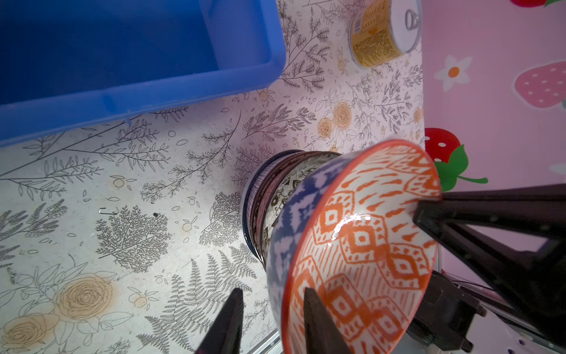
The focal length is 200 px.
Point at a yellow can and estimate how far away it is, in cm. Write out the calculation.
Pixel: (386, 28)
Opposite edges: (349, 33), (420, 33)
Span in the image = 420 - 349 = 71 px
Real span ≈ 9.5 cm
Depth = focal length · real span / span in the image = 200 · 9.5 / 71 = 26.8 cm
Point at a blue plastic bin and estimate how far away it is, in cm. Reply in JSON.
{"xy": [99, 60], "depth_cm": 15.7}
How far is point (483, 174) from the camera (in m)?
0.434
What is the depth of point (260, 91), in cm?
23.4
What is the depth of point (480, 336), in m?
0.248
